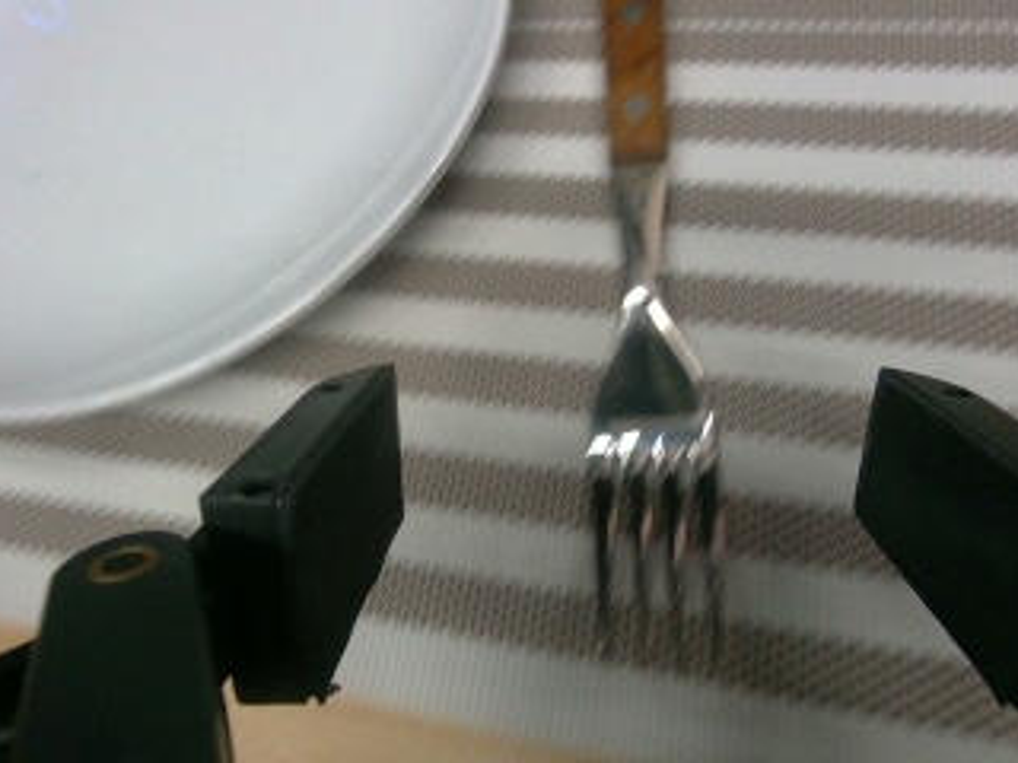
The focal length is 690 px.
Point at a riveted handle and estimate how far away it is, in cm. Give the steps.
Pixel: (641, 39)
Opposite edges: (610, 81), (664, 80)
Apparent size = sqrt((664 - 610)^2 + (81 - 80)^2) = 54 px
Actual size: about 1.2 cm
Depth = focal length * actual size / apparent size = 690 * 1.2 / 54 = 15.3 cm
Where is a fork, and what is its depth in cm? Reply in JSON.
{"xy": [653, 421], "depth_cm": 13.4}
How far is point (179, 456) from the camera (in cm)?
15.4
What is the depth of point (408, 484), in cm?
14.3
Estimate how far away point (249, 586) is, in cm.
6.7
